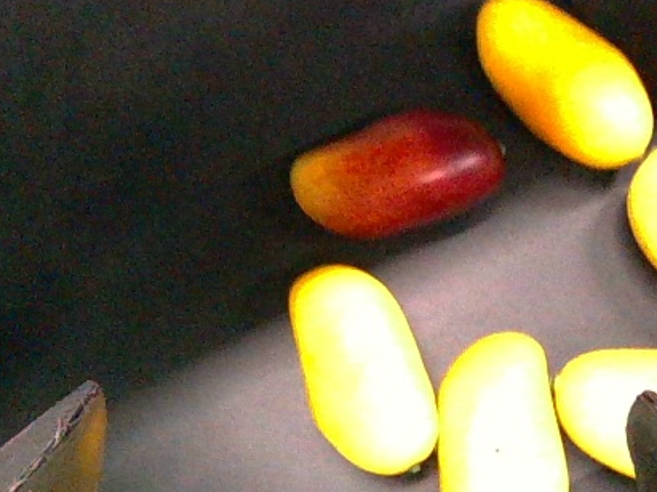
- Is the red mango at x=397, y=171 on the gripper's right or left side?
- right
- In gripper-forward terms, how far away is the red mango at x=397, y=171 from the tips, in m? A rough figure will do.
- 0.26 meters
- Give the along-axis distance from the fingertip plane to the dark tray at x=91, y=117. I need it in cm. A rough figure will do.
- 36 centimeters
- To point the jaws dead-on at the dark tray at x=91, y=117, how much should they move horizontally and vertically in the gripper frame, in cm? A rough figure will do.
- 17 centimeters to the left, then 6 centimeters down
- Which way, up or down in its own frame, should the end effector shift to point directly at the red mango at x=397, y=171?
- down
